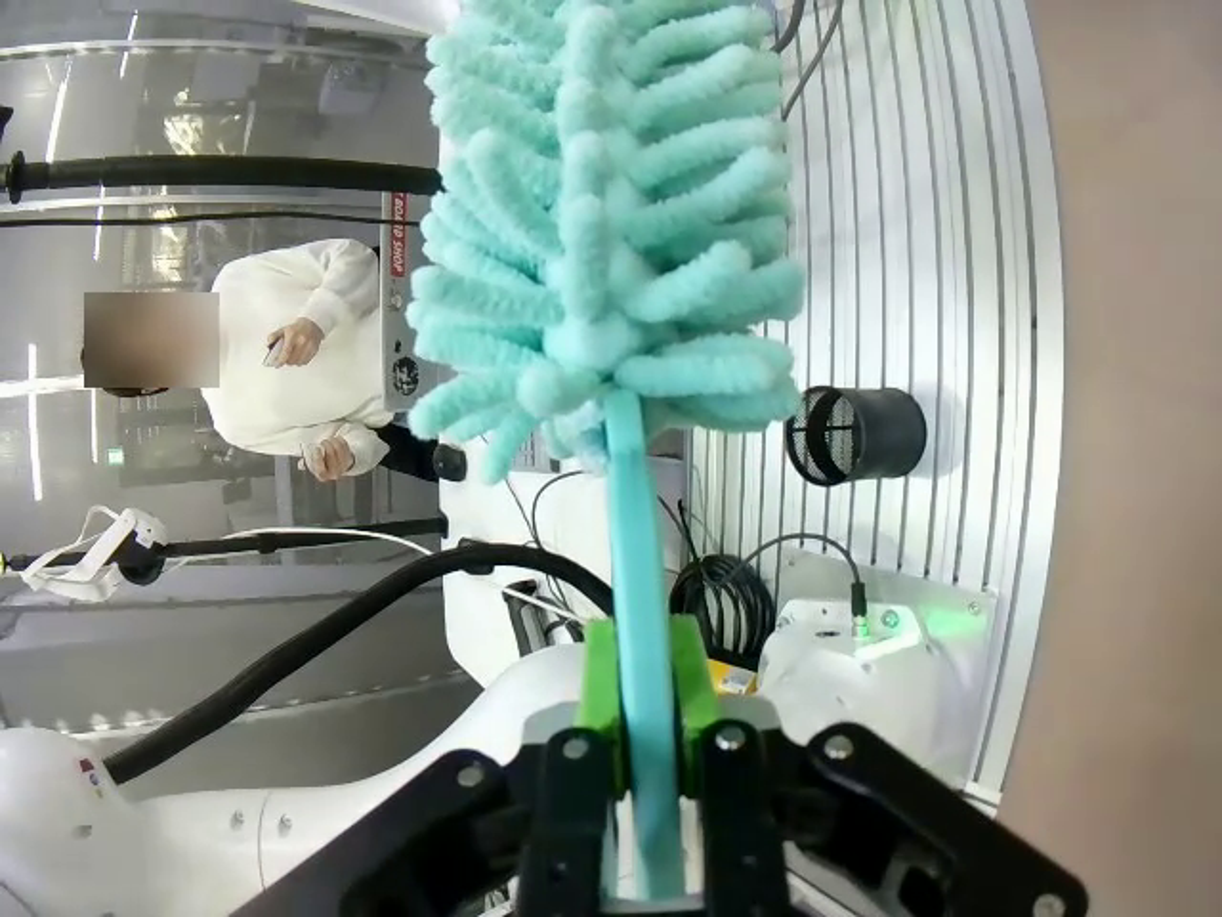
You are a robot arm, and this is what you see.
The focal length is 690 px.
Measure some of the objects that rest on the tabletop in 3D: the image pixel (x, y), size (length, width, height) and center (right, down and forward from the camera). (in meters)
1. black mesh pen holder: [837, 436]; [0.083, 0.079, 0.090]; [0.214, -0.021, 0.558] m

